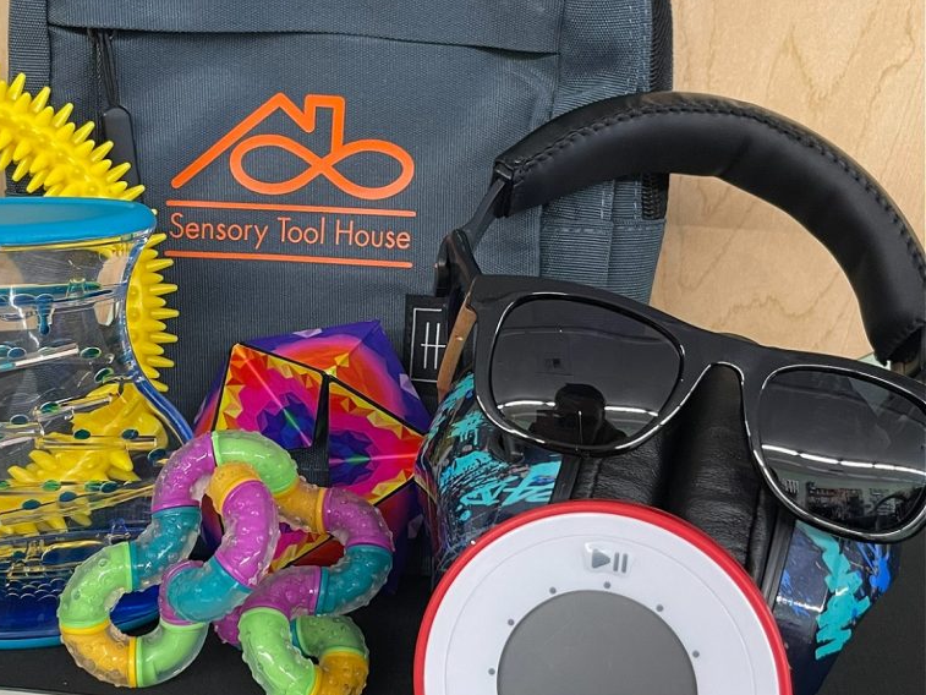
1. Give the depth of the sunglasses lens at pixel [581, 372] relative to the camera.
About 43.6 centimetres
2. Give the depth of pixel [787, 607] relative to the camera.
About 41.0 centimetres
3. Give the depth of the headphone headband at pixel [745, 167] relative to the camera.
About 52.5 centimetres
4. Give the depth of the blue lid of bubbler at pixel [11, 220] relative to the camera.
About 45.8 centimetres
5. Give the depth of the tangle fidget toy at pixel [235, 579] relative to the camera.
About 43.1 centimetres
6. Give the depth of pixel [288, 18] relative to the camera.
About 54.7 centimetres
